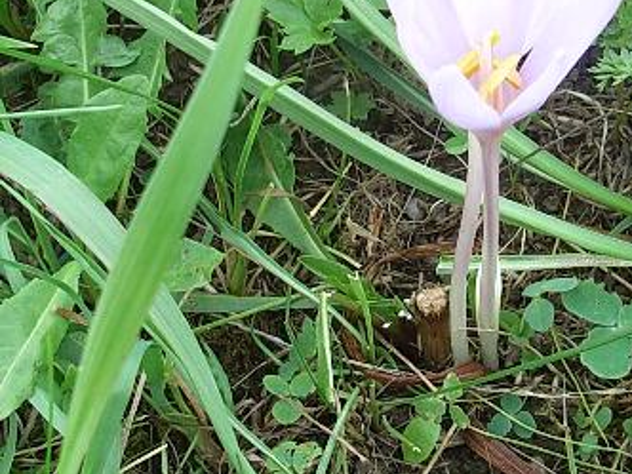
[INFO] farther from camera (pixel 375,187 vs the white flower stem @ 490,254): Pixel 375,187
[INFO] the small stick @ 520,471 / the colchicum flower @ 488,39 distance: 124 millimetres
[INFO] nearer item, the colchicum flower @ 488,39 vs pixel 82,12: The colchicum flower @ 488,39
